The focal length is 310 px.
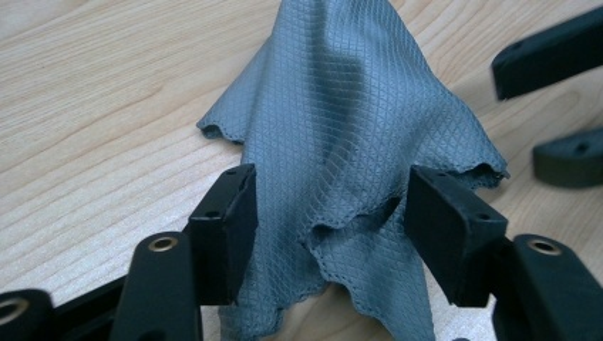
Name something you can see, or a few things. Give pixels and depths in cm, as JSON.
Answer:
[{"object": "cloth", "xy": [349, 128], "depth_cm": 9.2}]

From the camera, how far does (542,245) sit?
63 mm

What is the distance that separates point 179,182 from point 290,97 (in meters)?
0.057

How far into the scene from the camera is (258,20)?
0.186 meters

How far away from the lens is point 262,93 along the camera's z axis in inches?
4.71

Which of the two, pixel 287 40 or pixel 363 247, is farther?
pixel 287 40

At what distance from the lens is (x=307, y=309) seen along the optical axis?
4.04 inches

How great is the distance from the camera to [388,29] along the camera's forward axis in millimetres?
126

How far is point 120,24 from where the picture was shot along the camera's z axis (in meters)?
0.175

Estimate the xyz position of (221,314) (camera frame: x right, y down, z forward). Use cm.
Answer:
(-2.3, 4.1, 8.7)

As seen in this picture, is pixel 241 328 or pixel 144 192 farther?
pixel 144 192

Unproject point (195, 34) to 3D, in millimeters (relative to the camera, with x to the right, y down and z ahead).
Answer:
(-60, -78, 175)

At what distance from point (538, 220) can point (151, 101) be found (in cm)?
18.1

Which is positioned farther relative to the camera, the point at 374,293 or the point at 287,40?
the point at 287,40

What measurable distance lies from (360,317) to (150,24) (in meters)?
0.187

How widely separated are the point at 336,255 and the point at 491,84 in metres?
0.146

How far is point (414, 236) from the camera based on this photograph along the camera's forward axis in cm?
8.7

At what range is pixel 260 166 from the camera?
10.6cm
